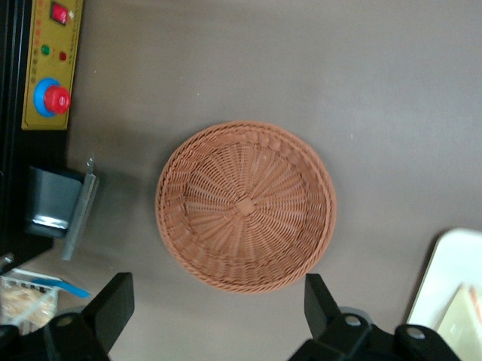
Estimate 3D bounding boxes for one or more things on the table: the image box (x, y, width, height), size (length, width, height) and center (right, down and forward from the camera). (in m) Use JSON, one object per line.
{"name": "round wicker basket", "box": [155, 121, 181, 172], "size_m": [0.283, 0.283, 0.058], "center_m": [0.007, 0.046, 0.499]}

